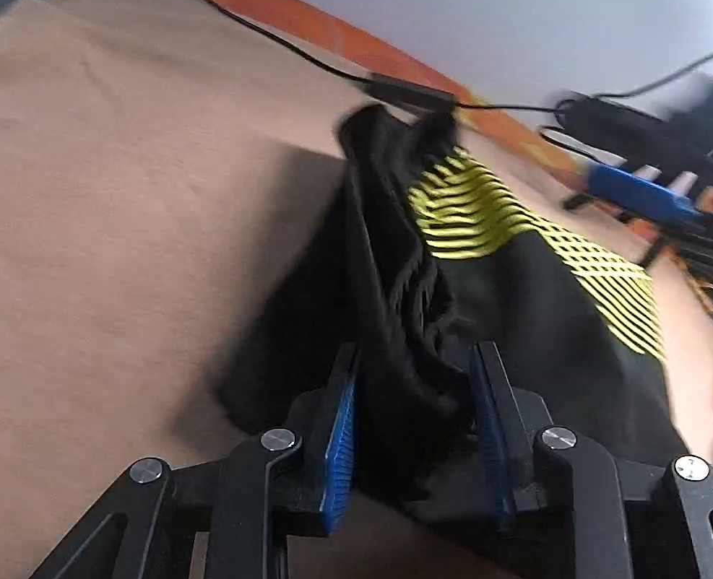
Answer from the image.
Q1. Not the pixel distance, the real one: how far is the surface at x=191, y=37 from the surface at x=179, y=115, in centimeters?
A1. 10.2

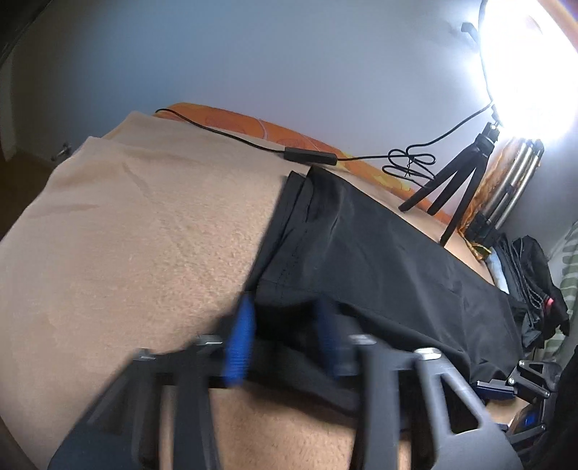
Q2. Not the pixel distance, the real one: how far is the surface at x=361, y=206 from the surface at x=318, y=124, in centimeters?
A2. 18.6

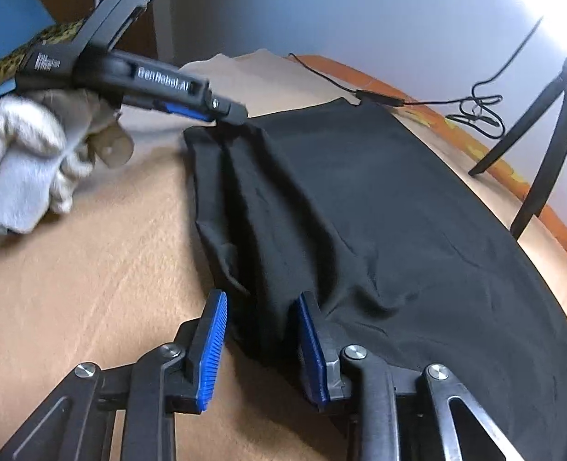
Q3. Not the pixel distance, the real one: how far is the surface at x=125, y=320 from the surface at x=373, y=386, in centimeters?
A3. 13.4

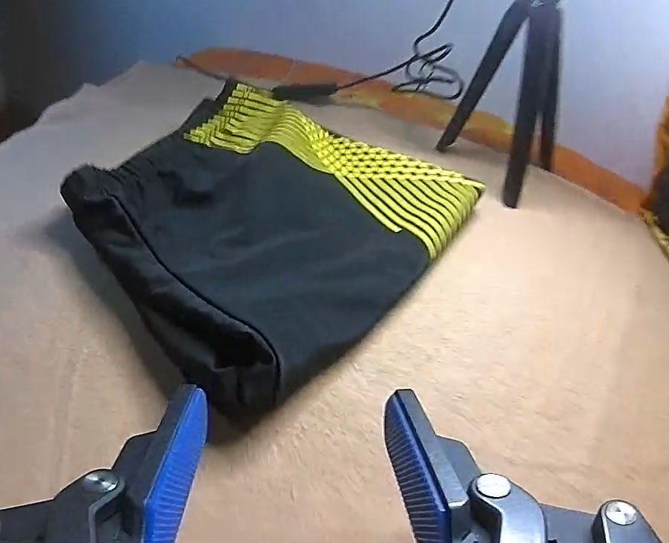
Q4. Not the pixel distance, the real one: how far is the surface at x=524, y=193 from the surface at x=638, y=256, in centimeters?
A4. 11.0

